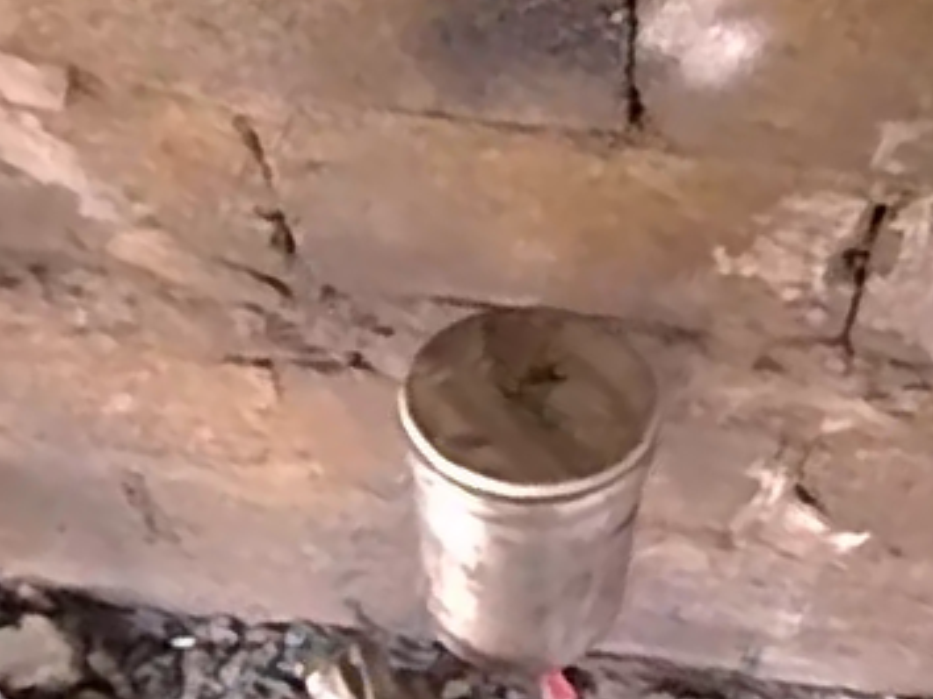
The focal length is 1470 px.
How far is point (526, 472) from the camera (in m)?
0.453
